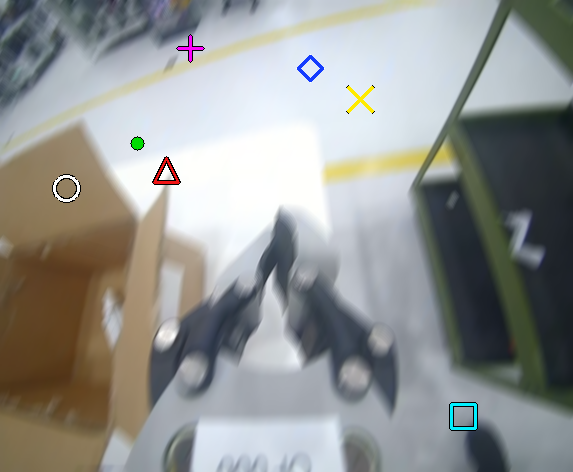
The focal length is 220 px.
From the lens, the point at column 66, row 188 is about 260 millimetres away.
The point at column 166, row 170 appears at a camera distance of 529 millimetres.
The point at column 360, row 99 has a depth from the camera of 1269 millimetres.
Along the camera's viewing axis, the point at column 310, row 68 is 1477 millimetres out.
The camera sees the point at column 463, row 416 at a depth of 642 millimetres.
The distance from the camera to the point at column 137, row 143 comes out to 1608 millimetres.
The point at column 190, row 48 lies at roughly 1982 millimetres from the camera.
